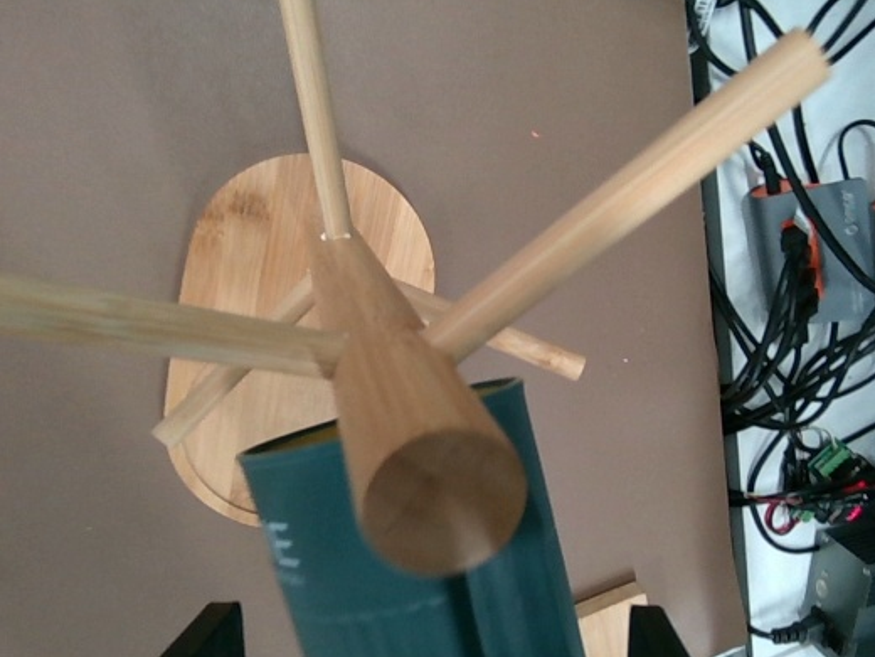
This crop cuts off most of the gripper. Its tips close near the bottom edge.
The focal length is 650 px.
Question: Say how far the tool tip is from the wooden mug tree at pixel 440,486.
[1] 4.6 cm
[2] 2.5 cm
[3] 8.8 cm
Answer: 3

